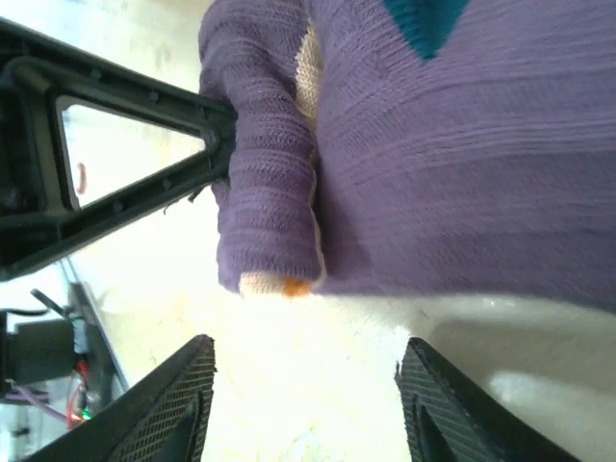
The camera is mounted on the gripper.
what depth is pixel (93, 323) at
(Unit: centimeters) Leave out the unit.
39.9
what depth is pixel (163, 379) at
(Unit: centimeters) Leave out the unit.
7.2
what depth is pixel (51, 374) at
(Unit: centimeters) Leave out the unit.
38.4
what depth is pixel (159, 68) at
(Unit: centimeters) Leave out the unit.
26.6
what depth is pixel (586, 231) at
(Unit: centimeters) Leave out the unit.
7.4
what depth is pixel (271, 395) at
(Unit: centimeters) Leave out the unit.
15.4
